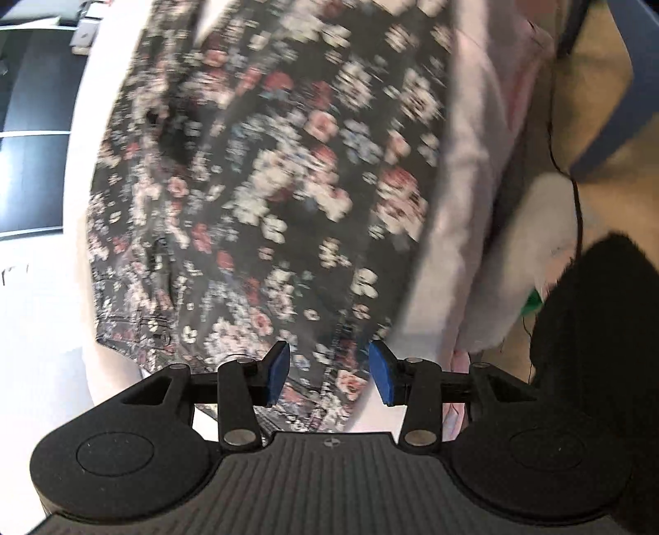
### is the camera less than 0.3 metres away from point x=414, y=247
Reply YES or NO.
YES

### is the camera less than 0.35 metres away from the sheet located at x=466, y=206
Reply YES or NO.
YES

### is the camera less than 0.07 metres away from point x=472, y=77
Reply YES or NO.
NO

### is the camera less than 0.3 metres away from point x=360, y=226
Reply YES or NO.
YES

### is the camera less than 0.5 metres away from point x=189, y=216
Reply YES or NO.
YES

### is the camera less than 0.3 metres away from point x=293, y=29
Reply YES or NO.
YES

